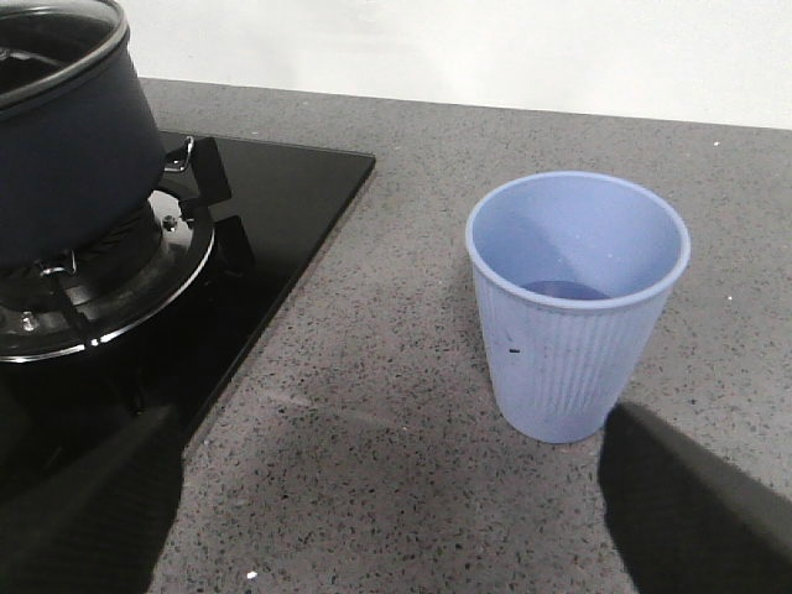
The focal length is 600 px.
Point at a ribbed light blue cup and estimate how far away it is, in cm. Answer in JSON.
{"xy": [598, 248], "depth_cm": 27.4}
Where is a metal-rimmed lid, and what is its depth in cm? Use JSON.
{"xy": [53, 40], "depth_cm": 33.3}
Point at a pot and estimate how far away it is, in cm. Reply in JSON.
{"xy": [81, 145], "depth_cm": 29.9}
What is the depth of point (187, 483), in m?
0.293
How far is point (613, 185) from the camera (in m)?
0.256
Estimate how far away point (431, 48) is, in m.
0.511
